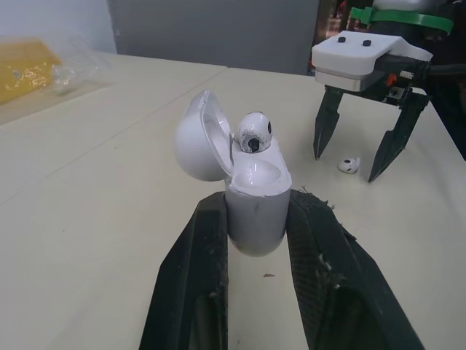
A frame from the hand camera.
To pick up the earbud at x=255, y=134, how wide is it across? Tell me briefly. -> The physical width of the earbud at x=255, y=134 comes out to 1.1 centimetres.
